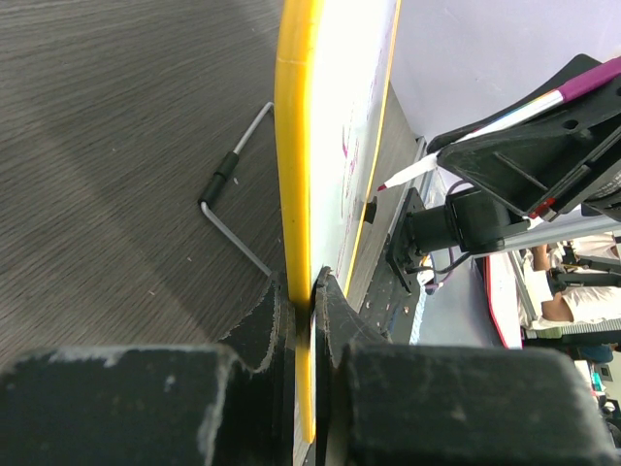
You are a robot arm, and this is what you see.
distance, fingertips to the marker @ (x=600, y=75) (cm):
22.9
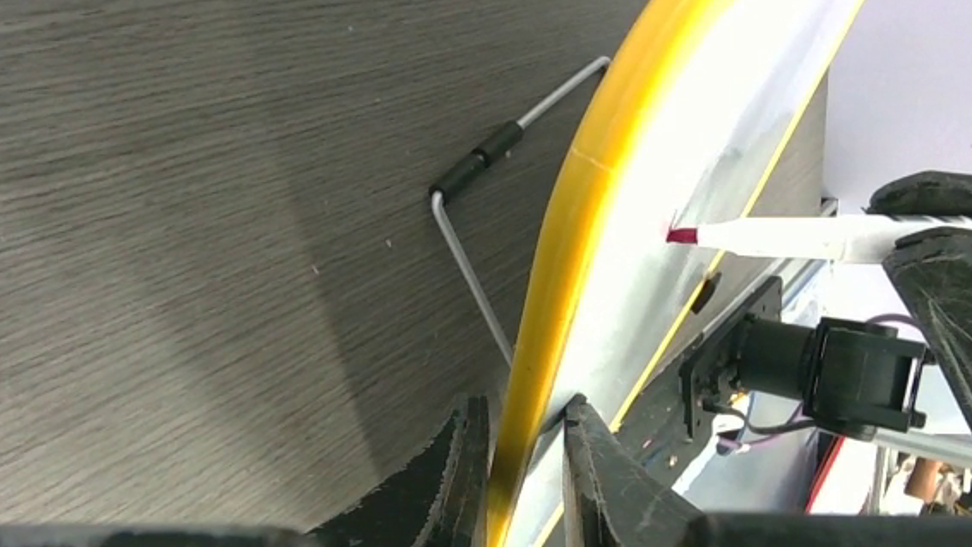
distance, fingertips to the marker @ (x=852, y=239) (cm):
7.7
